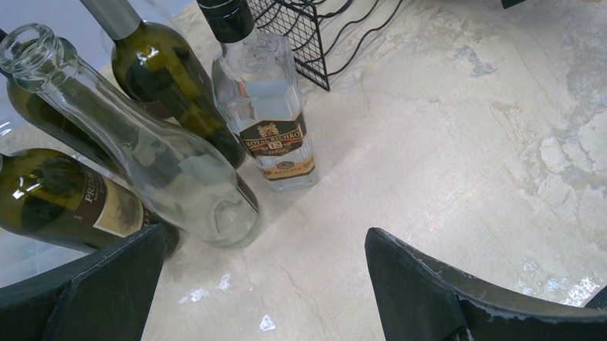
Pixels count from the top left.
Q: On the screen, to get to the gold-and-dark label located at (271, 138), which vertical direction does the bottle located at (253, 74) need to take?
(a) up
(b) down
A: b
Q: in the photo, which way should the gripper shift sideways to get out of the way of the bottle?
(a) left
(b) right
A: b
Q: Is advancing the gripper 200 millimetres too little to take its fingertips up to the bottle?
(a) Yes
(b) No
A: b
